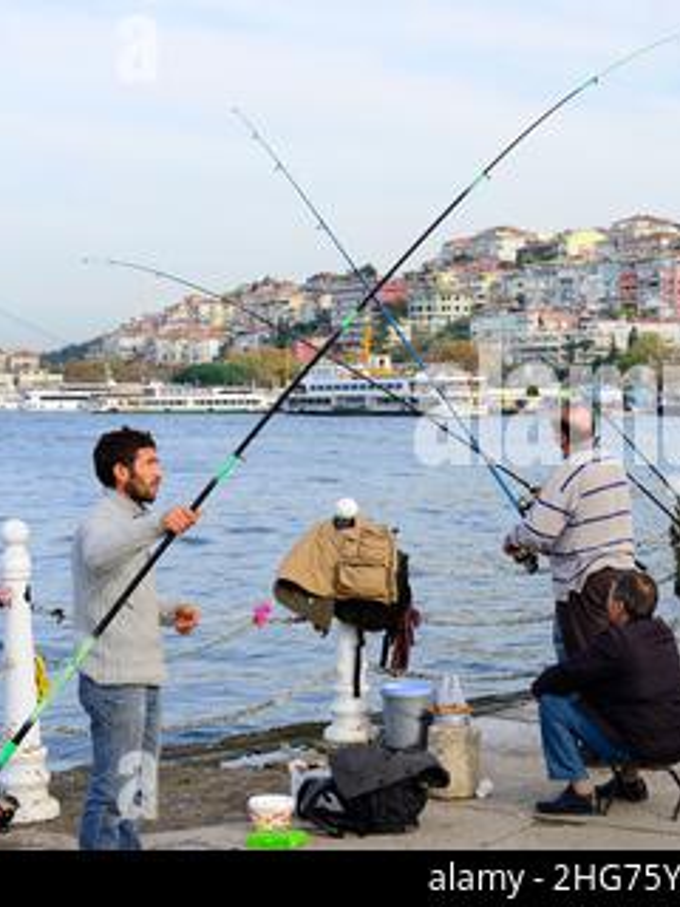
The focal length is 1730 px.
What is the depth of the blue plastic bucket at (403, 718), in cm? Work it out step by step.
Endpoints: (407, 678), (407, 749)
True size ≈ 28.7 cm
Apparent size = 749 - 678 = 71 px
Depth = focal length × true size / apparent size = 1730 × 28.7 / 71 = 699.3 cm
